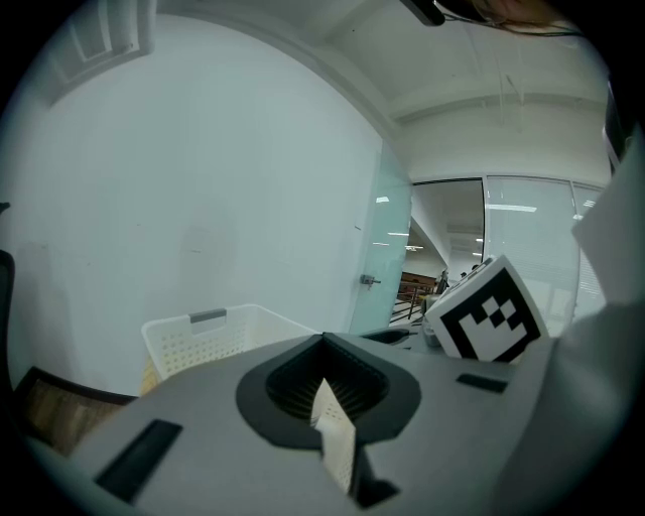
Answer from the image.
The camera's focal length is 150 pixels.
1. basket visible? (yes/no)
Yes.
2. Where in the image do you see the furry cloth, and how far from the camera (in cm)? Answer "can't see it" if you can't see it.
can't see it
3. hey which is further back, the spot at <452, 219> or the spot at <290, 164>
spot at <452, 219>
